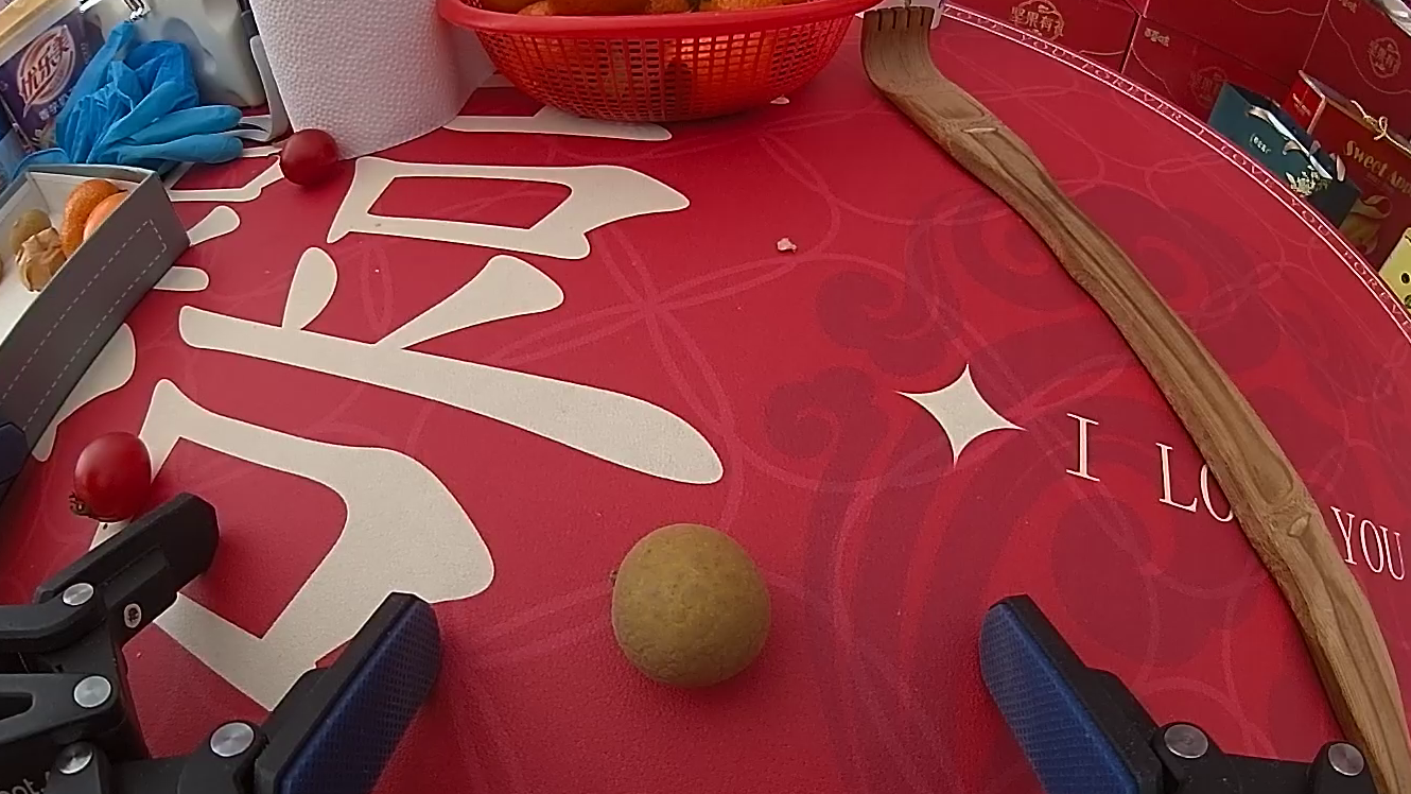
estimated 3D distance, the tan longan located at (689, 603) to the long wooden back scratcher located at (1169, 367) = 0.14 metres
